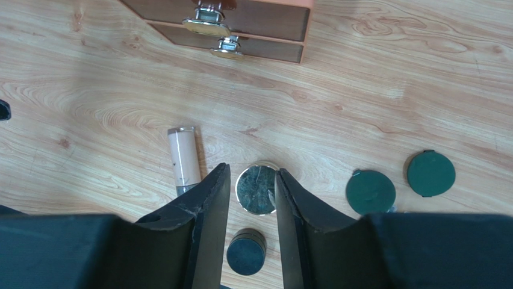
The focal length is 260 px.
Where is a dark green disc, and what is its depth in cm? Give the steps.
Position in the image: (432, 171)
Opposite edges: (409, 184), (451, 163)
Apparent span = sqrt((451 - 409)^2 + (184 - 163)^2) = 47 px
True span: about 5.1 cm
Distance = focal length * true span / apparent span = 260 * 5.1 / 47 = 28.2 cm
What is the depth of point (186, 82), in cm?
33.5
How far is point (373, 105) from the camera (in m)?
0.307
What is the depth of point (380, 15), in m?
0.303
